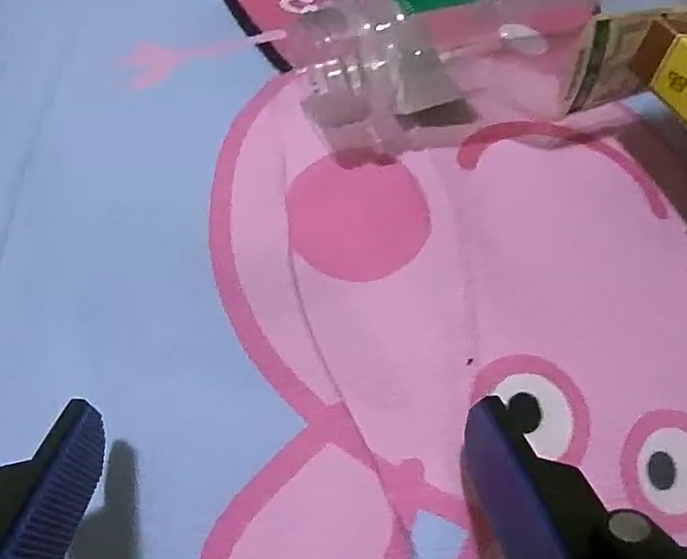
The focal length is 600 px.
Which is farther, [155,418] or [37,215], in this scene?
[37,215]

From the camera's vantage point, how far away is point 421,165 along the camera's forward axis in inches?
7.35

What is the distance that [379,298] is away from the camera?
0.159 meters

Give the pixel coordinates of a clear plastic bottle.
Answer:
[485, 20]

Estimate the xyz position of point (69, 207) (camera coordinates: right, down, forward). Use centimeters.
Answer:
(-8.4, -2.2, 16.7)

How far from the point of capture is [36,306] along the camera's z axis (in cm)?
14.8

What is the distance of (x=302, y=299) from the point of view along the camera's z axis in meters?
0.157

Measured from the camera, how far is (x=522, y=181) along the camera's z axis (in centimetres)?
18.8

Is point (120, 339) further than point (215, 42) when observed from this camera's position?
No

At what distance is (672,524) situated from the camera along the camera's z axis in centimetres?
12.9

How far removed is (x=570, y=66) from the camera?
0.563 ft

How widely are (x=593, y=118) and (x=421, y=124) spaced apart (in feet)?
0.241

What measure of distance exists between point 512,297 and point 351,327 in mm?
47

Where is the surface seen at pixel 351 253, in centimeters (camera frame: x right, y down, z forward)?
(0.2, -0.7, 16.6)

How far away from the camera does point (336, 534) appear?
0.124m

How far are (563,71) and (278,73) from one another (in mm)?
102

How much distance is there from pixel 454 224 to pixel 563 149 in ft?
0.195

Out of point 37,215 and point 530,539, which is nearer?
point 530,539
